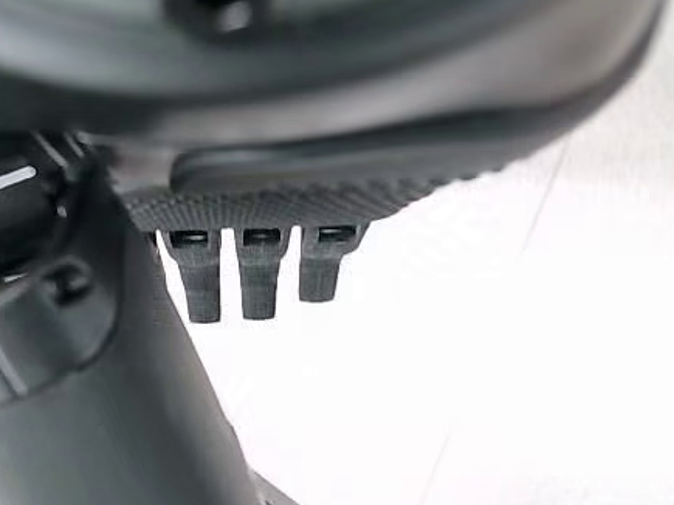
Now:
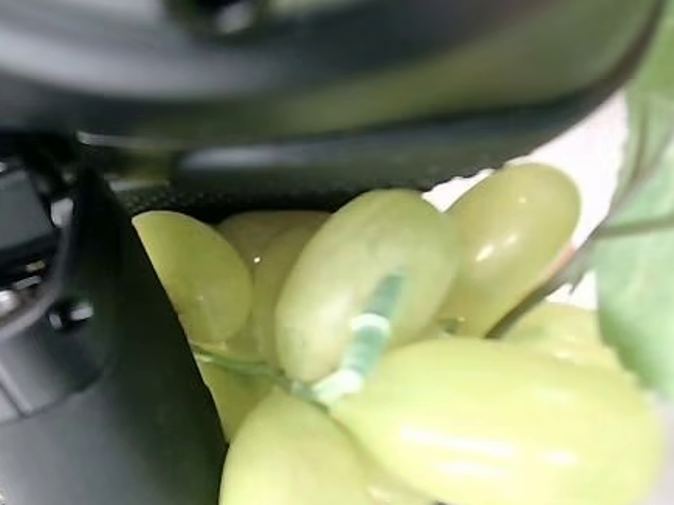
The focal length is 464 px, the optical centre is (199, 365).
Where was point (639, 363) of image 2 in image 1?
out of view
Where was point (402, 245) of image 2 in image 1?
out of view
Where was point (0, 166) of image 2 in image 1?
moved
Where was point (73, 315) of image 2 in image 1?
moved
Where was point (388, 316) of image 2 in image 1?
out of view
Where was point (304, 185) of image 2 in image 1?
on the gripper
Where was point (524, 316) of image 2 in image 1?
out of view
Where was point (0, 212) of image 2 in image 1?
moved
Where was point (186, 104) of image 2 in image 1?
on the gripper
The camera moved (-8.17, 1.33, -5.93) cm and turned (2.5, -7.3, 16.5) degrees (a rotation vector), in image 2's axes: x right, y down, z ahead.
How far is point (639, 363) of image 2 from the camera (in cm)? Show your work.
In image 1: out of view, so can't triangulate
Depth ~ 6.5 cm
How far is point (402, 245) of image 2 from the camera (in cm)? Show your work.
In image 1: out of view, so can't triangulate
Depth ~ 6.5 cm
